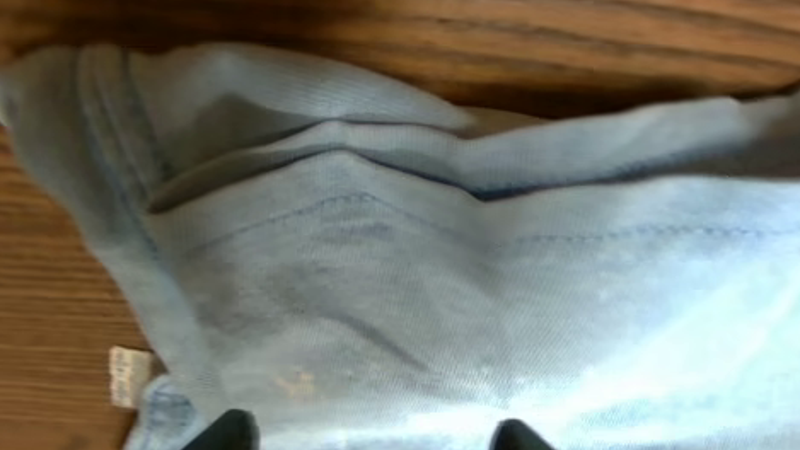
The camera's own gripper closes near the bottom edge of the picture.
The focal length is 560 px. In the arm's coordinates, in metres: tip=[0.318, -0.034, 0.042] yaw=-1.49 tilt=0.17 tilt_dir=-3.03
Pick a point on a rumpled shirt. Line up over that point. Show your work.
Rumpled shirt: pixel (478, 276)
Spot straight below the gripper: (372, 289)
Offset right in the picture ≈ 0.024 m
Offset up in the picture ≈ 0.002 m
Picture right, in the arm's axes = (cos(yaw), sin(yaw)) = (cos(-1.49), sin(-1.49)) = (0.081, -0.997)
Picture up, in the arm's axes = (-sin(yaw), cos(yaw)) = (0.997, 0.081)
Move = offset right · picture right + offset up · picture up = 0.024 · (0.081, -0.997) + 0.002 · (0.997, 0.081) = (0.004, -0.024) m
Target = tip + move = (0.318, -0.034) + (0.004, -0.024) = (0.322, -0.058) m
Length of the move = √(0.004² + (-0.024)²) = 0.024 m
Lined up already (within 0.02 m)? 0.024 ≥ 0.02, so no
